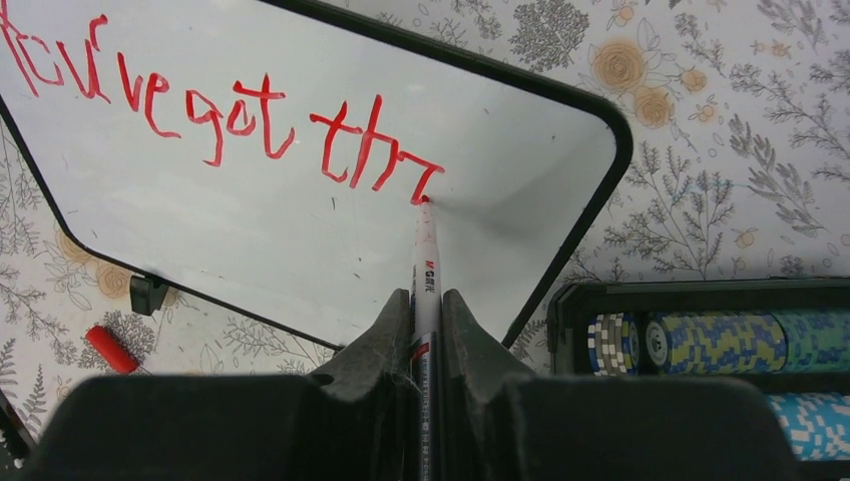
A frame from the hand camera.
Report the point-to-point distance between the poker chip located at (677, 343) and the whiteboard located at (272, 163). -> The distance is about 9.5 in.
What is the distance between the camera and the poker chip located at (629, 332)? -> Somewhere near 10.4 in.
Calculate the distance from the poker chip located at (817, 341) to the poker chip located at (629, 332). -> roughly 4.1 in
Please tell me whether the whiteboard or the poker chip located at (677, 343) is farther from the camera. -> The poker chip is the farther one.
